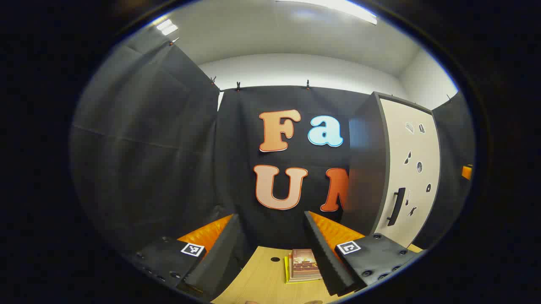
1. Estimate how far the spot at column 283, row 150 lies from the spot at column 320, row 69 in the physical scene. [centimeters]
approximately 127.8 centimeters
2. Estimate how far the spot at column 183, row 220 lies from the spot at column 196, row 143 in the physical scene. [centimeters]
approximately 49.7 centimeters
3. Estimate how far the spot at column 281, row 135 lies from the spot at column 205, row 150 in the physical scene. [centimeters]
approximately 49.9 centimeters
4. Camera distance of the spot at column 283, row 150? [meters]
approximately 0.834 meters
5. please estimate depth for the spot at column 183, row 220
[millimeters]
approximately 499 millimeters
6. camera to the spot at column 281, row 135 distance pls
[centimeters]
approximately 86.0 centimeters
